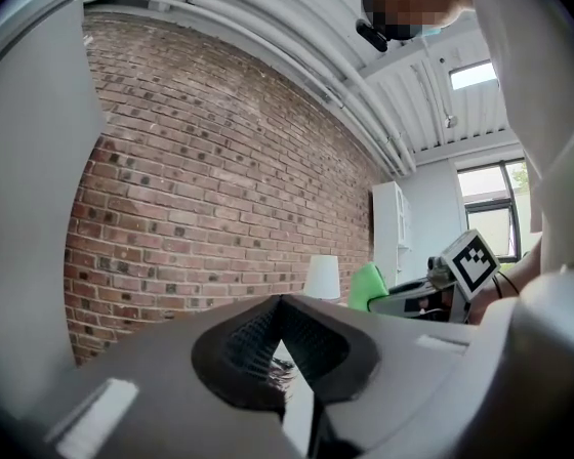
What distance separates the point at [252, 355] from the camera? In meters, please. 0.073 metres
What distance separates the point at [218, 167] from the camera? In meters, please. 0.666 metres
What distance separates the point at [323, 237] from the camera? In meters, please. 1.119 metres
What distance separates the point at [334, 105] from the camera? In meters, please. 1.331 metres
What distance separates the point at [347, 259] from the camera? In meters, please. 1.327 metres
